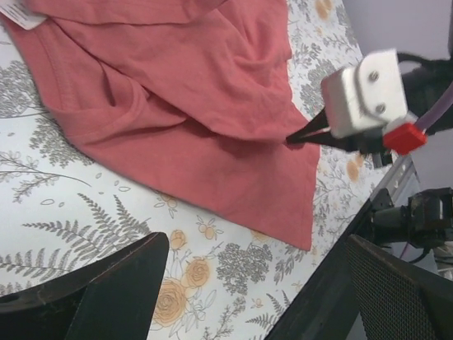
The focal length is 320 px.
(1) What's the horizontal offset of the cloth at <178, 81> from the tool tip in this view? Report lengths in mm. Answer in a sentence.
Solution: In the left-right direction, the cloth at <178, 81> is displaced from the claw by 77 millimetres left.
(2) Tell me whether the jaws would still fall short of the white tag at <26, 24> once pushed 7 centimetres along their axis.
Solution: yep
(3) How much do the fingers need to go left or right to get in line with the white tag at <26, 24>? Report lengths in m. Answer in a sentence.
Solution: The sideways correction needed to align the end effector with the white tag at <26, 24> is 0.171 metres left.
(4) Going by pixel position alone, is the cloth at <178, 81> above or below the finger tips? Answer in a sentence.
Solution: In the photo, the cloth at <178, 81> is above the finger tips.
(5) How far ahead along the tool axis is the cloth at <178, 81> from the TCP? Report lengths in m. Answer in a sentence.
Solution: Ignoring sideways offset, the cloth at <178, 81> is ahead of the fingertips along the gripper's axis by 0.207 metres.
